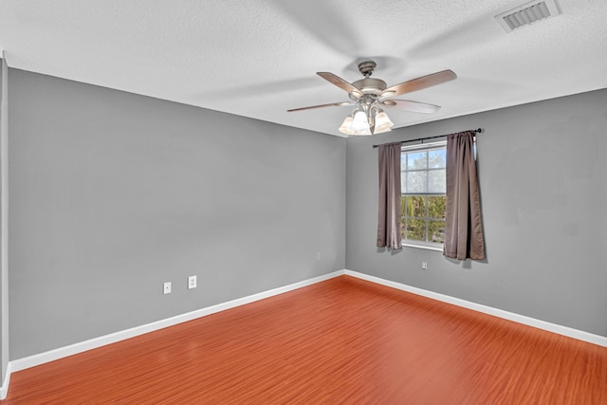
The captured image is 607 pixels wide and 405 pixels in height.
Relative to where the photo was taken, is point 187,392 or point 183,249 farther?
point 183,249

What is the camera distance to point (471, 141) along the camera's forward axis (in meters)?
3.60

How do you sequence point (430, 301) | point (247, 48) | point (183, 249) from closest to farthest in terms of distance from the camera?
point (247, 48), point (183, 249), point (430, 301)

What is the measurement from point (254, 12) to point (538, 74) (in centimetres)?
239

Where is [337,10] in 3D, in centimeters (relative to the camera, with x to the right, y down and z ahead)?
(18, -105, 160)

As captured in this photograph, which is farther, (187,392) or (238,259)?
(238,259)

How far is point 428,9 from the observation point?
62.4 inches

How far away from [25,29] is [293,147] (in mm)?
2998

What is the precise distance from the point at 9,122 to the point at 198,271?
212 cm

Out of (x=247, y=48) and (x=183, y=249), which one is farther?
(x=183, y=249)

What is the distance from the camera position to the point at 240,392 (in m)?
2.15

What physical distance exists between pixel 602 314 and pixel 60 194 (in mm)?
5158

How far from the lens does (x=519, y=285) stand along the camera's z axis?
331cm

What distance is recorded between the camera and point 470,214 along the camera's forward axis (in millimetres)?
3611

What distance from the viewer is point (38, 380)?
2246 millimetres

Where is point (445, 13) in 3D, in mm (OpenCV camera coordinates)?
(788, -1049, 1619)

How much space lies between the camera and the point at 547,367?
8.07ft

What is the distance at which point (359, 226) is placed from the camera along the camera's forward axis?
4.96 m

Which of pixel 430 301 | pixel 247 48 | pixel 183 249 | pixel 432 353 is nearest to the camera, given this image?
pixel 247 48

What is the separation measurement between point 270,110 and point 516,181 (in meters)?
2.95

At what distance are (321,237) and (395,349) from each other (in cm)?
228

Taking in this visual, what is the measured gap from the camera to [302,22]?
1699mm

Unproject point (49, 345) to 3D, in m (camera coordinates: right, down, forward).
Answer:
(-2.19, 1.23, 2.51)
